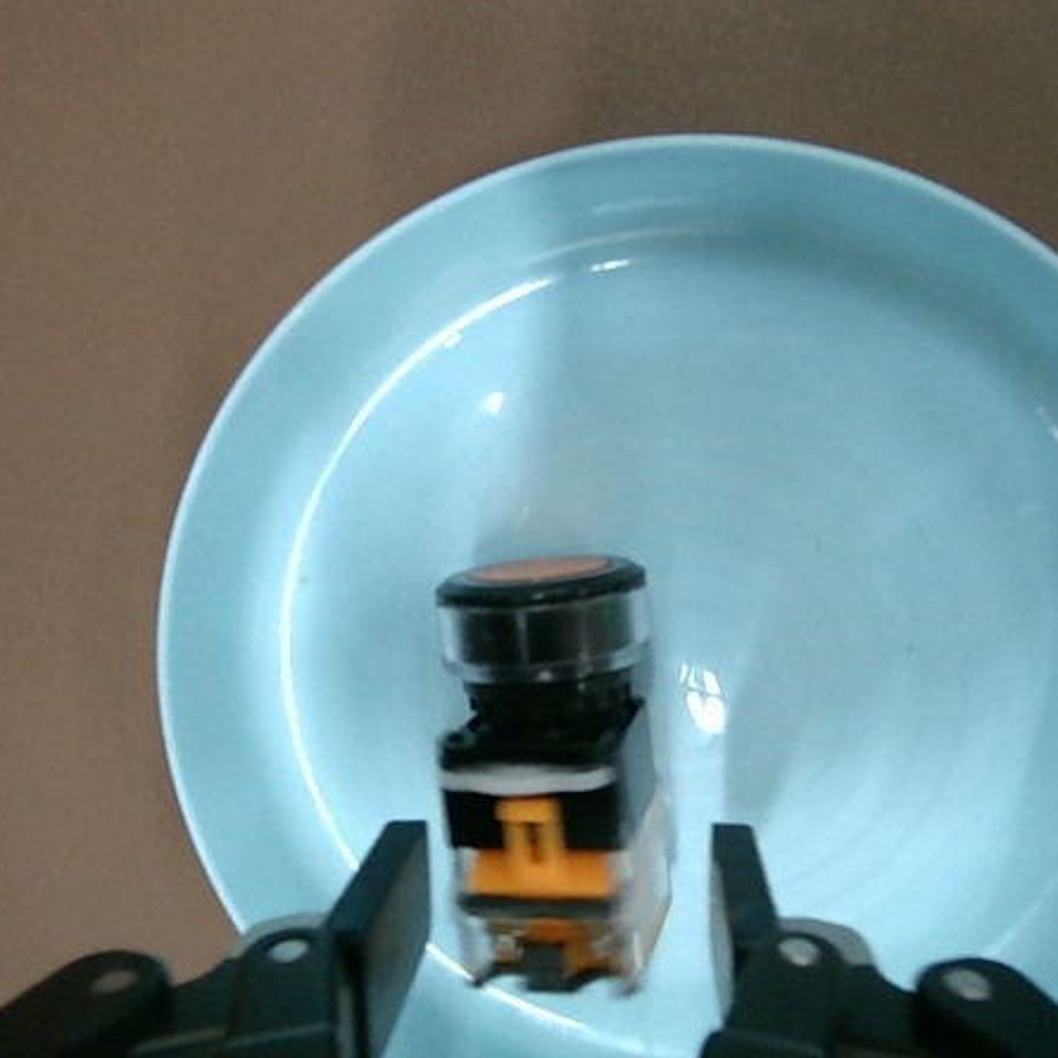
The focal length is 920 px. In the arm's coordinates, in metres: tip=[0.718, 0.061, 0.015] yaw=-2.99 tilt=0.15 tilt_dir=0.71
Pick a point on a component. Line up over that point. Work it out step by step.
Component: pixel (550, 776)
Going straight down, the gripper lands at: (565, 903)
Error right in the picture ≈ 0.003 m
Error up in the picture ≈ 0.033 m
Picture right, in the arm's axes = (cos(yaw), sin(yaw)) = (cos(-2.99), sin(-2.99)) = (-0.989, -0.151)
Picture up, in the arm's axes = (-sin(yaw), cos(yaw)) = (0.151, -0.989)
Move = error right · picture right + error up · picture up = 0.003 · (-0.989, -0.151) + 0.033 · (0.151, -0.989) = (0.002, -0.033) m
New position = tip + move = (0.718, 0.061) + (0.002, -0.033) = (0.720, 0.028) m
Length of the move = √(0.002² + (-0.033)²) = 0.033 m
Already lined up (within 0.02 m)? 0.033 ≥ 0.02, so no
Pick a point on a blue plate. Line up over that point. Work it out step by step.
Blue plate: pixel (918, 495)
Going straight down, the gripper lands at: (565, 903)
Error right in the picture ≈ 0.062 m
Error up in the picture ≈ 0.072 m
Picture right, in the arm's axes = (cos(yaw), sin(yaw)) = (cos(-2.99), sin(-2.99)) = (-0.989, -0.151)
Picture up, in the arm's axes = (-sin(yaw), cos(yaw)) = (0.151, -0.989)
Move = error right · picture right + error up · picture up = 0.062 · (-0.989, -0.151) + 0.072 · (0.151, -0.989) = (-0.050, -0.081) m
New position = tip + move = (0.718, 0.061) + (-0.050, -0.081) = (0.668, -0.020) m
Length of the move = √((-0.050)² + (-0.081)²) = 0.095 m
Already lined up (within 0.02 m)? 0.095 ≥ 0.02, so no
